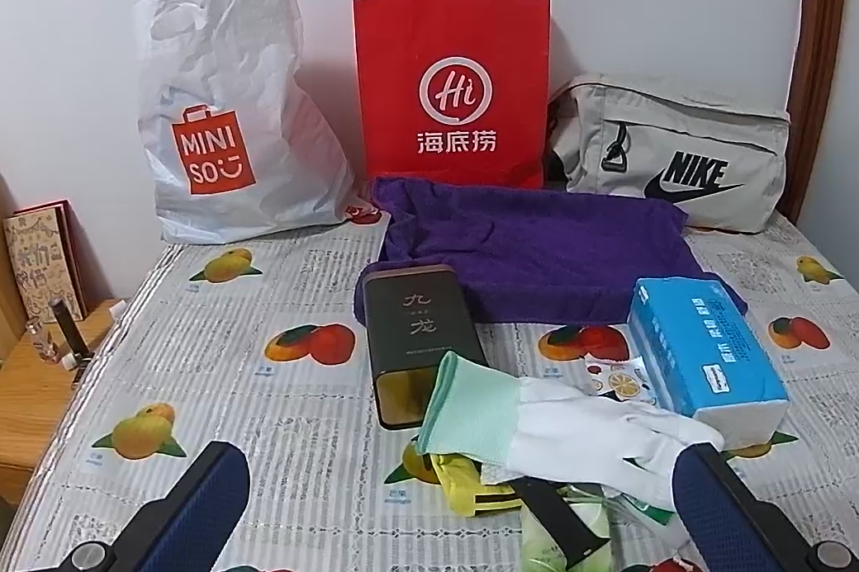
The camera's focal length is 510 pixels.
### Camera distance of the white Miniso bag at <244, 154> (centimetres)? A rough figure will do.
About 49 centimetres.

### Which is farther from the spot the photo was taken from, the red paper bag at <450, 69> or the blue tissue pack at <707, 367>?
The red paper bag.

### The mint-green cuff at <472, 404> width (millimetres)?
About 58 millimetres.

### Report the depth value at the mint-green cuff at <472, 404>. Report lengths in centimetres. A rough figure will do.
About 33 centimetres.

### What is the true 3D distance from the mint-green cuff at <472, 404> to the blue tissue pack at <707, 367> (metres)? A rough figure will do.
About 0.18 metres.

